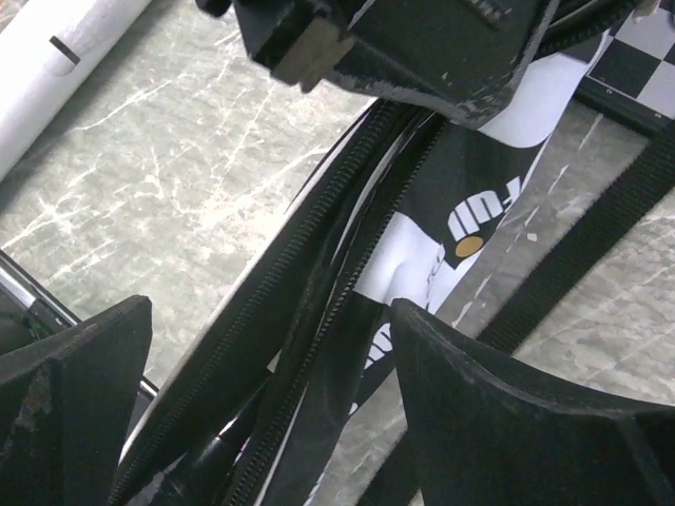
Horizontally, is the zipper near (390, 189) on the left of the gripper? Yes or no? No.
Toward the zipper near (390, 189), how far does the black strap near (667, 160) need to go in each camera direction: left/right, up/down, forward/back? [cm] 24.2 to the left; 4.6 down; 18.7 back
